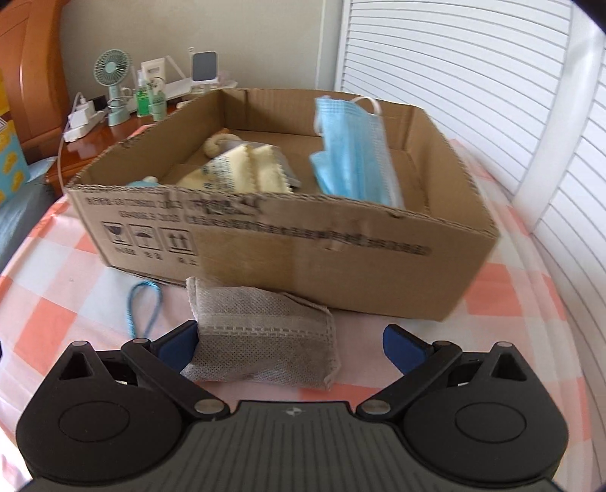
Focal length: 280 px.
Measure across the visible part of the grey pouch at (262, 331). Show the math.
Real span ≈ 4.9 cm
Edge pixels: (259, 382), (265, 290)
Apparent span = sqrt((265 - 259)^2 + (382 - 290)^2) = 92 px
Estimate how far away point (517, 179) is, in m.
0.30
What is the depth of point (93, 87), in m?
0.61
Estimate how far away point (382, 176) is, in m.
0.20
